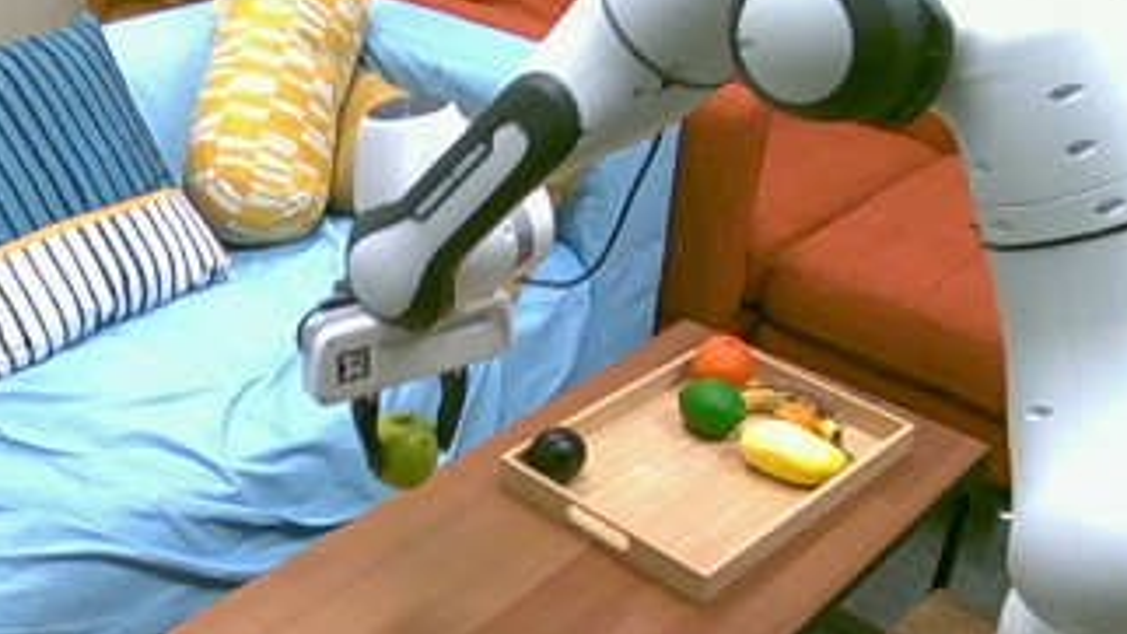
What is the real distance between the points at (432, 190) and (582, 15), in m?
0.158
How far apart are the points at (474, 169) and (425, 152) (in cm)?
15.1
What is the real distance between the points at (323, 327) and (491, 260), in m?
0.193
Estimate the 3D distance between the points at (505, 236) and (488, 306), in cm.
17.9
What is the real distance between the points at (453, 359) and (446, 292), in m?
0.239
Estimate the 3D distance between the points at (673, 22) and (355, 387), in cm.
46.8
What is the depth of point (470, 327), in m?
1.251
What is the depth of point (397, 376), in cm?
123.6
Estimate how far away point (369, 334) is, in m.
1.197
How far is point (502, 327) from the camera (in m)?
1.262
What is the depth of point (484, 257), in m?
1.049
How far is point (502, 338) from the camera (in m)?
1.271
